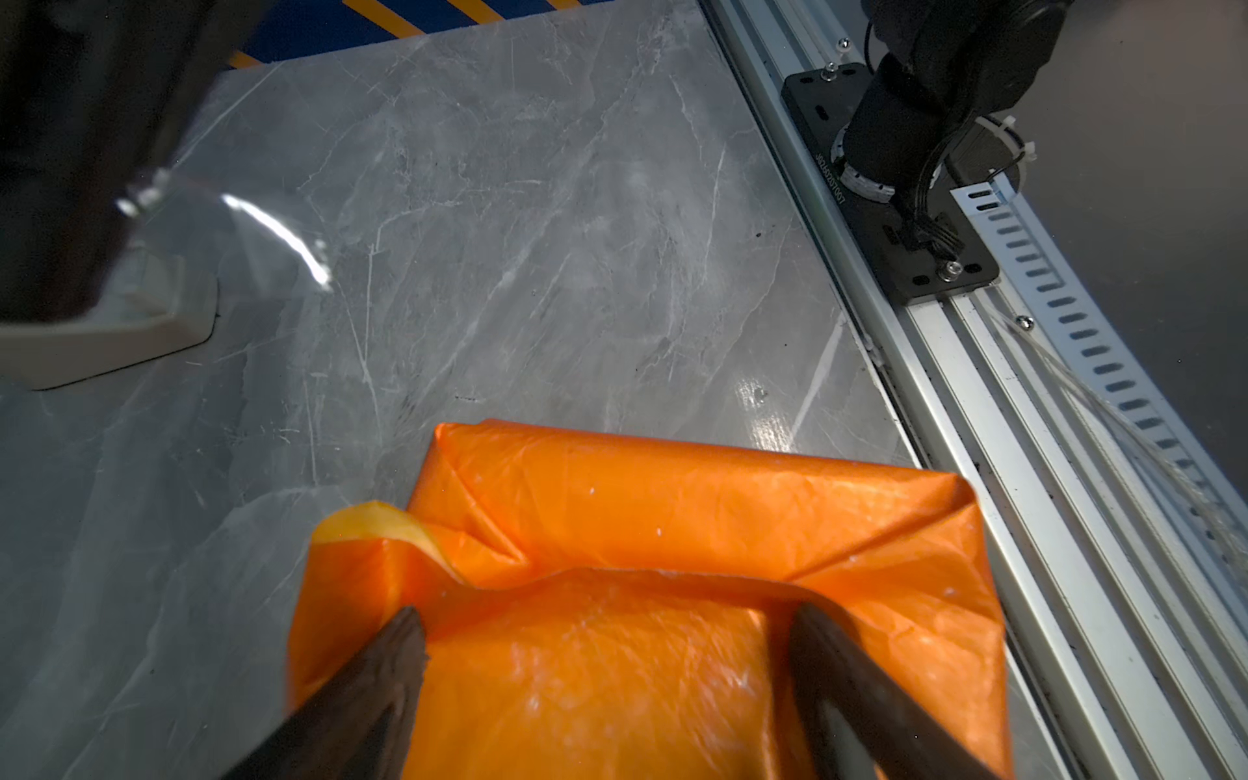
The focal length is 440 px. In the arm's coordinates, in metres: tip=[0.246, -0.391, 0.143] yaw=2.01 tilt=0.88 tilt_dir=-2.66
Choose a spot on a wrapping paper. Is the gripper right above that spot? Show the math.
Wrapping paper: pixel (695, 545)
Spot straight below the gripper: (611, 629)
Offset right in the image ≈ 0.020 m
Offset up in the image ≈ 0.016 m
Image right, in the arm's axes = (cos(yaw), sin(yaw)) = (cos(2.01), sin(2.01)) = (-0.425, 0.905)
Image up, in the arm's axes = (-sin(yaw), cos(yaw)) = (-0.905, -0.425)
Move = offset right × image right + offset up × image up = 0.020 × (-0.425, 0.905) + 0.016 × (-0.905, -0.425) = (-0.023, 0.011) m
Target = tip + move = (0.246, -0.391) + (-0.023, 0.011) = (0.223, -0.380) m
Distance to move = √((-0.023)² + 0.011²) = 0.025 m
Lined up (within 0.02 m)? 0.025 ≥ 0.02, so no
